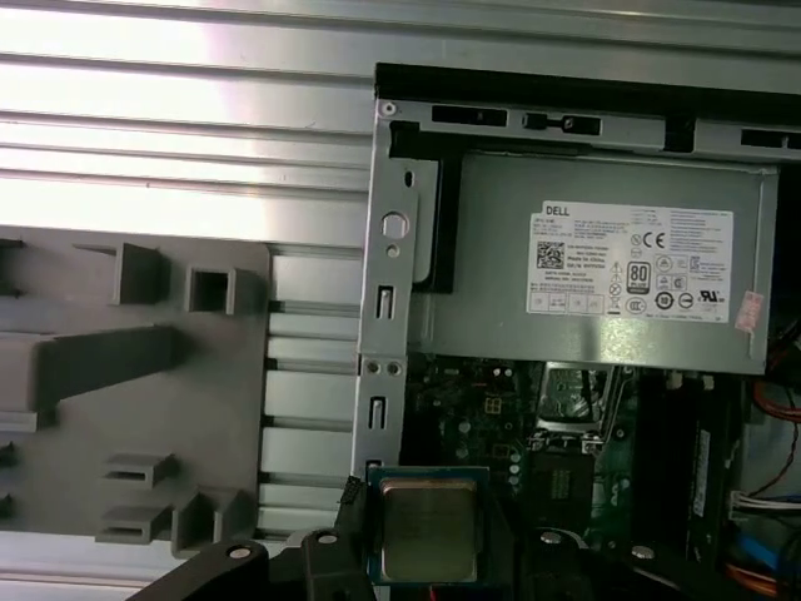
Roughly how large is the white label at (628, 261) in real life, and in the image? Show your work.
Physical span ≈ 7.7 cm
Edge pixels: (530, 256), (730, 267)
Apparent span = √((730 − 530)² + (267 − 256)²) = 200 px
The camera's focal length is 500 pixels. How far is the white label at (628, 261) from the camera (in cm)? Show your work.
Depth = focal length × physical span ÷ apparent span = 500 × 7.7 ÷ 200 = 19.2 cm
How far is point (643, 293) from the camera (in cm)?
18.6
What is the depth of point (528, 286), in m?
0.186
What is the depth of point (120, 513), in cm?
32.1
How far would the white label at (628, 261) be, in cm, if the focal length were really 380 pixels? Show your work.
Depth = focal length × physical span ÷ apparent span = 380 × 7.7 ÷ 200 = 14.6 cm
